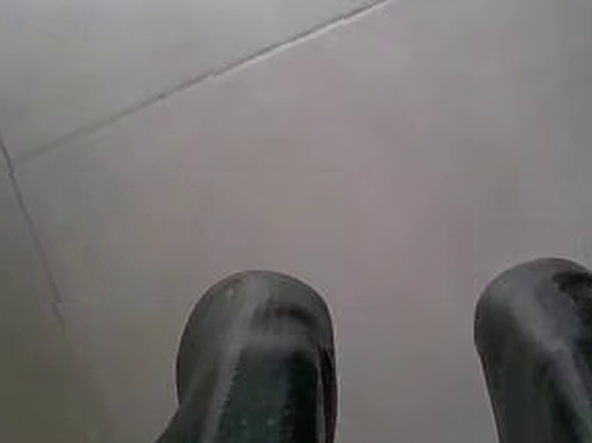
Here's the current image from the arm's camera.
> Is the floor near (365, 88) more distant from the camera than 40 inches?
No.
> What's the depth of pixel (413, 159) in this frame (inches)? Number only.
24.0
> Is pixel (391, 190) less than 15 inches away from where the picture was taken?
No.
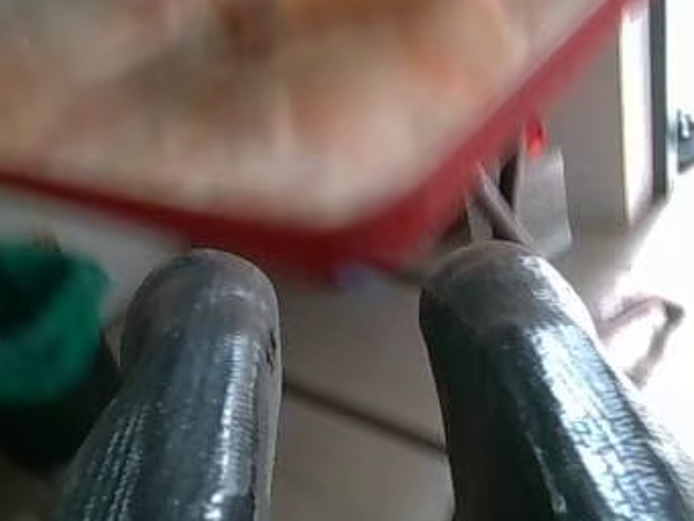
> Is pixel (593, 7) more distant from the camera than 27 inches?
No.
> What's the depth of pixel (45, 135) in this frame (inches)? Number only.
12.3
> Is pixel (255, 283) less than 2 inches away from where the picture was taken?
No.
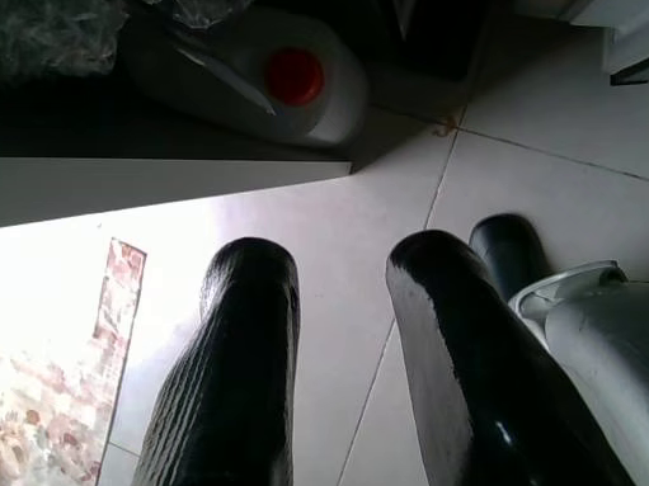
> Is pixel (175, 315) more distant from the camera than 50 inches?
No.
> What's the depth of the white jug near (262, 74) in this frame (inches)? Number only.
14.6
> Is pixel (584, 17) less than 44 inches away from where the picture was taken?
Yes.
